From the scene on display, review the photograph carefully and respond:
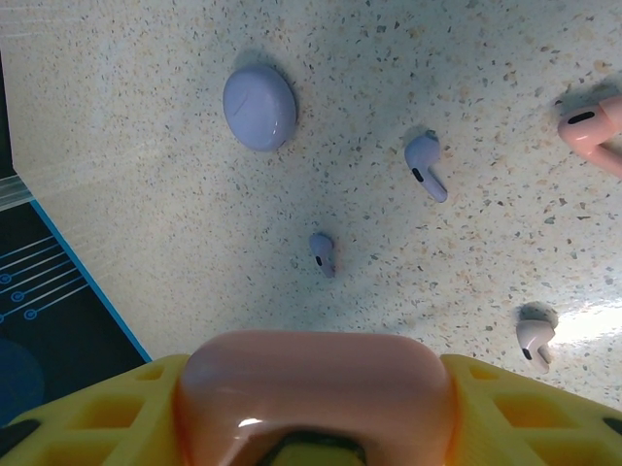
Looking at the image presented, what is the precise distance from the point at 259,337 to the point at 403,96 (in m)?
0.144

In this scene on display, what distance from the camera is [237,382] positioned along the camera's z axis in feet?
0.230

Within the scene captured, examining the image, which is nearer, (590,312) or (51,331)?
(590,312)

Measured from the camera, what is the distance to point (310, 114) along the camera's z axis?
217mm

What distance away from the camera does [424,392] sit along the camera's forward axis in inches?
2.76

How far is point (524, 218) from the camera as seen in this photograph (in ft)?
0.557

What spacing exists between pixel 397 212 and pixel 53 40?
37.6 centimetres

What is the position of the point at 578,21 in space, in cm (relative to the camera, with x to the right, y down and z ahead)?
(9.2, -7.5, 13.1)

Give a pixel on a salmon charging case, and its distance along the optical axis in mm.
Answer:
(316, 374), 71 mm

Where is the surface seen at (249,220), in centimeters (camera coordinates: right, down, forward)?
(-4.9, -1.2, 29.5)

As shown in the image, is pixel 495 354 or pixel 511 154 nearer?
pixel 511 154

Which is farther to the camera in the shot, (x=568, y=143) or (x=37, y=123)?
(x=37, y=123)

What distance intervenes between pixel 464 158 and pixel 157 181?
0.281 metres

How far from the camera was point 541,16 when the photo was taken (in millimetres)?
136

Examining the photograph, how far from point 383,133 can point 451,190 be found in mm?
45

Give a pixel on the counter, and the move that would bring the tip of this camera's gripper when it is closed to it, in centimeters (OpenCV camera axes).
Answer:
[466,58], offset (6.3, -10.9, 6.3)

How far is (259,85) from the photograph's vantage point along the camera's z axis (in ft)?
0.676

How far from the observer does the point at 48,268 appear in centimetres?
66.8

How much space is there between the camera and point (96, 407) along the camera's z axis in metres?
0.071
